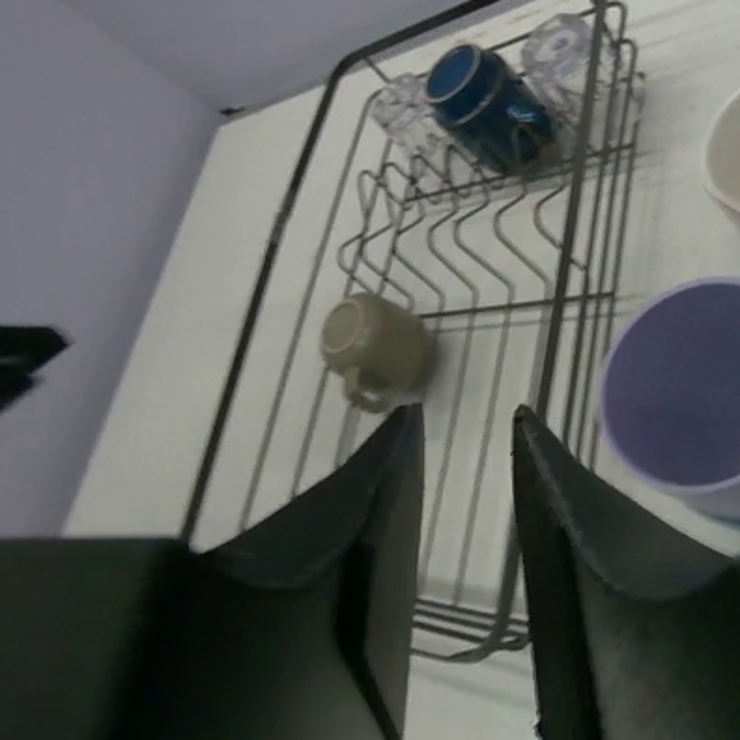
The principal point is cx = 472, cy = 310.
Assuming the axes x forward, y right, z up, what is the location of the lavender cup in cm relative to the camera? (31.6, 10.9, -4.1)
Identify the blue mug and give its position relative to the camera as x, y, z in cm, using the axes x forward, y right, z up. (48.5, 0.8, 13.7)
